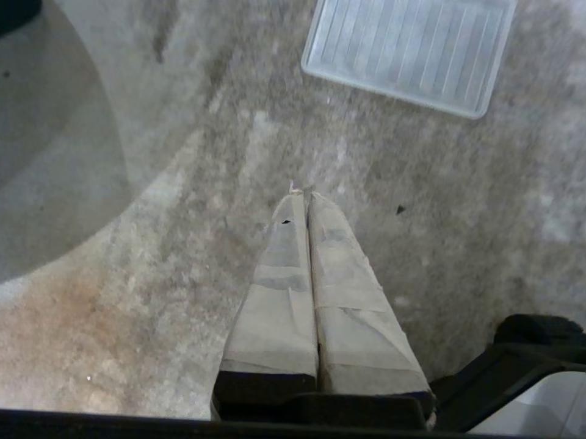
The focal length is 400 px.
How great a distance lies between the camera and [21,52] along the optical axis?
564 mm

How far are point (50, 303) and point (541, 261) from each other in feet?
2.366

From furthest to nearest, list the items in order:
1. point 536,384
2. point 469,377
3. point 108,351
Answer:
point 108,351, point 469,377, point 536,384

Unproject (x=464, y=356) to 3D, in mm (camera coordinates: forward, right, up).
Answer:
(583, 246, -199)

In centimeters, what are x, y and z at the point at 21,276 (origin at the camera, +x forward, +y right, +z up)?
(56.1, -40.6, -8.5)

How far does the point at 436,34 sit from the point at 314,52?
17.7cm

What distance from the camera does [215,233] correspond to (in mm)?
571

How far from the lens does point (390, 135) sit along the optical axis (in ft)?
1.909

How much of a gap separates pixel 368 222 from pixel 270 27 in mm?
317

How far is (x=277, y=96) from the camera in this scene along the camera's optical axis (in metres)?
0.576

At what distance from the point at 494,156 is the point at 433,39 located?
190mm

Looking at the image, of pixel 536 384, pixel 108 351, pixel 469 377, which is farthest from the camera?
pixel 108 351

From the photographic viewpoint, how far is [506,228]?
1.926 ft

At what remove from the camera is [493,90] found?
23.16 inches

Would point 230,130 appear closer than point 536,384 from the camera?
No

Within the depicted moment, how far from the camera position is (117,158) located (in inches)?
22.30

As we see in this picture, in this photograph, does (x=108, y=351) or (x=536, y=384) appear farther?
(x=108, y=351)

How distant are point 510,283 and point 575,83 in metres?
0.301

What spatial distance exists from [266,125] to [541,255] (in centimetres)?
43.8

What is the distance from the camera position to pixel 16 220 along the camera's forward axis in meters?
0.561

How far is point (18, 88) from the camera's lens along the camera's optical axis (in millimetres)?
563

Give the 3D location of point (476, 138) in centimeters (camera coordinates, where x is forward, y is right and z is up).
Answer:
(58.6, 26.2, 11.6)
